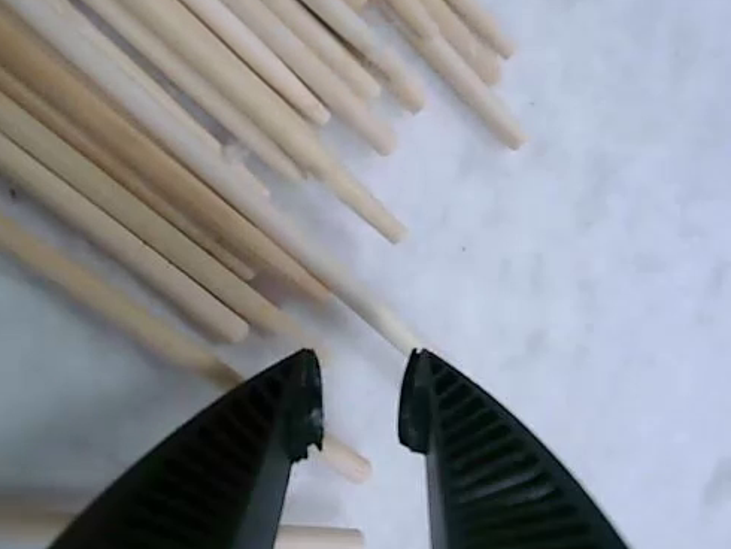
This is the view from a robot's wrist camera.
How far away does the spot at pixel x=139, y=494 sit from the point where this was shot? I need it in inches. 3.7 inches
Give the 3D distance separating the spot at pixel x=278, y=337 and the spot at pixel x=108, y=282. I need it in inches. 1.4 inches
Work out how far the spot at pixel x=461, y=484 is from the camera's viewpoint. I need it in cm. 9.7 centimetres
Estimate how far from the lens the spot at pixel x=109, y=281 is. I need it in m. 0.138 metres
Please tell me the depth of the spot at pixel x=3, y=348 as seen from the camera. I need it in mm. 131 millimetres
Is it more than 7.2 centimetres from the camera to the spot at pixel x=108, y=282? Yes
